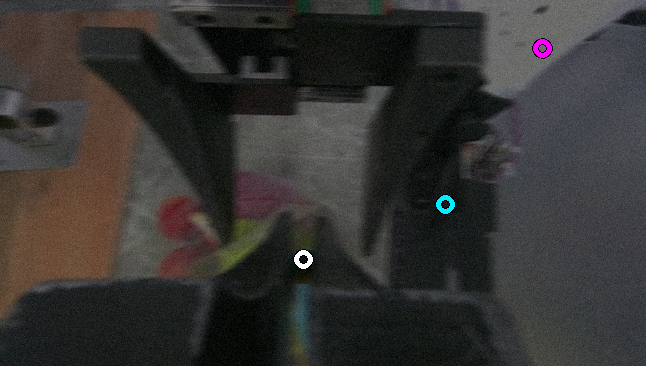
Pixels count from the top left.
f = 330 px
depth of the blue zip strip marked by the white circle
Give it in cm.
Around 11 centimetres.

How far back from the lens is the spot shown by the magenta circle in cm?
Around 26 centimetres.

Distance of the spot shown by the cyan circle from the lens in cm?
Around 41 centimetres.

